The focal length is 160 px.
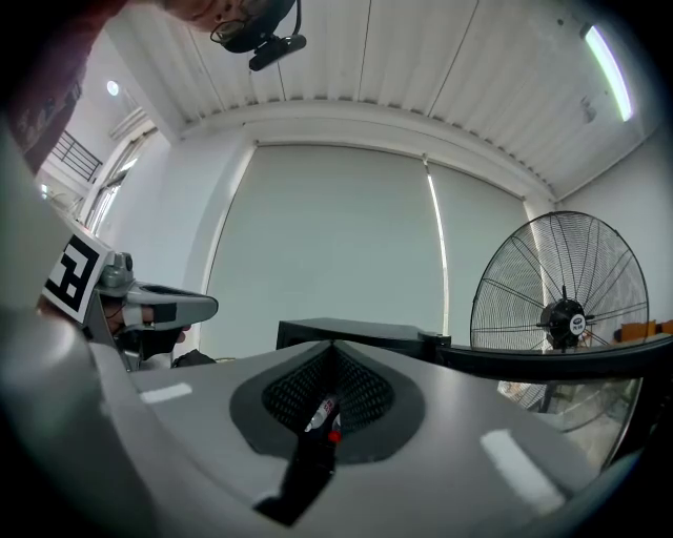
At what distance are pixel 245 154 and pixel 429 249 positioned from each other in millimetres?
1947

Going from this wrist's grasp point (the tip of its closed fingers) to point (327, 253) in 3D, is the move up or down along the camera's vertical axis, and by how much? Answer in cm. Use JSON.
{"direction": "up", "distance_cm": 13.1}

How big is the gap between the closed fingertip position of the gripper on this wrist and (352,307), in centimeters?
96.0

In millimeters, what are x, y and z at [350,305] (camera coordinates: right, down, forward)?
(113, 268, 1032)

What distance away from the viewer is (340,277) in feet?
3.539

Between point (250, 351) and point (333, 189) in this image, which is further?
point (333, 189)

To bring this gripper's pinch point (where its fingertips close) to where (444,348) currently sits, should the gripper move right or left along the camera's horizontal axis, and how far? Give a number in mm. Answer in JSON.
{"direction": "right", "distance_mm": 209}

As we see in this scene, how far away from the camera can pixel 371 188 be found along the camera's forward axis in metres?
1.277

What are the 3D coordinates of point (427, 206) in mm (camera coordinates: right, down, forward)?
(827, -515, 1245)

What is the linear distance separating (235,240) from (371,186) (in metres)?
1.225

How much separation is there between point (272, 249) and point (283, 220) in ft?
0.823

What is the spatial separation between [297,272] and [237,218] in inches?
28.79

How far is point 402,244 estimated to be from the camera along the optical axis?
1146mm

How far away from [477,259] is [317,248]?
1396 millimetres

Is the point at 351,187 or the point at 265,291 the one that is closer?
the point at 265,291

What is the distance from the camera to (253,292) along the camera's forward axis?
1.047 m

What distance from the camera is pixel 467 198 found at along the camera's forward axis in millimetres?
1302

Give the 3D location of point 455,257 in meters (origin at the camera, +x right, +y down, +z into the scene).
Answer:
(1.005, -0.056, 1.125)

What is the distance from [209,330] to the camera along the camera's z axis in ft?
3.186

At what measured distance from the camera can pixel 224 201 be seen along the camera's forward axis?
1188 mm

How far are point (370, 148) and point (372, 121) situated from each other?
11.12 inches

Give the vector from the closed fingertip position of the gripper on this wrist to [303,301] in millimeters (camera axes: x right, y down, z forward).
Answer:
(-195, 189, 932)

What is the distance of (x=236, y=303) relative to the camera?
3.368 ft

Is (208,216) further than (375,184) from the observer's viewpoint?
No

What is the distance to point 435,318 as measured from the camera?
100.4cm
